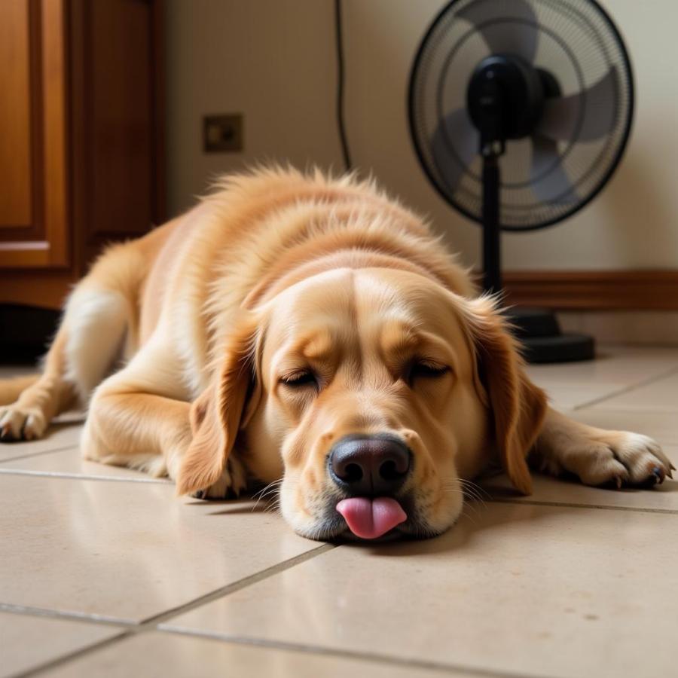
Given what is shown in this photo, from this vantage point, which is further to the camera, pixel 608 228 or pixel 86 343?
pixel 608 228

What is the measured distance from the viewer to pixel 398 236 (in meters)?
1.88

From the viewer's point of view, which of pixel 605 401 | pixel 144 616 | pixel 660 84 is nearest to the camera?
pixel 144 616

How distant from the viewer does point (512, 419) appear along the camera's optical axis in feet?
5.25

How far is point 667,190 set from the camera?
12.5 feet

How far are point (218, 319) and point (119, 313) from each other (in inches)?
28.9

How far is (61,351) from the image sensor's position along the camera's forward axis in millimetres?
2568

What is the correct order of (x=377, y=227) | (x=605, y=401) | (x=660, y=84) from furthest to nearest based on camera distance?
(x=660, y=84)
(x=605, y=401)
(x=377, y=227)

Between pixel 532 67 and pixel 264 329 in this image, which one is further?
pixel 532 67

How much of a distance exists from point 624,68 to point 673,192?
908mm

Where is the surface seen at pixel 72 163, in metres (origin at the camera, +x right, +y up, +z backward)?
(-0.92, 0.61, -3.61)

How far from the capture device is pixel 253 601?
103 cm

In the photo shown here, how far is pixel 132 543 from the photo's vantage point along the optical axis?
129 centimetres

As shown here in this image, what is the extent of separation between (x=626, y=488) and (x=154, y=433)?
779mm

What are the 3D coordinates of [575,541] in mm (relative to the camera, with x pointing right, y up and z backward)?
(289, -247, -1270)

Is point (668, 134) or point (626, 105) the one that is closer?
point (626, 105)

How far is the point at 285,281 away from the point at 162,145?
2.82m

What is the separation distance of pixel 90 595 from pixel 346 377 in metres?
0.50

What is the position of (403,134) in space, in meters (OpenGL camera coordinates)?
(0.26, 0.83, -4.21)

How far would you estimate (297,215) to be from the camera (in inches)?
77.1

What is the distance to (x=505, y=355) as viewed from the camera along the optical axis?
1.63 m

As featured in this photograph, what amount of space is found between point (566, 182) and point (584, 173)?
0.21 ft

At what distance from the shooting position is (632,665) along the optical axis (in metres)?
0.84
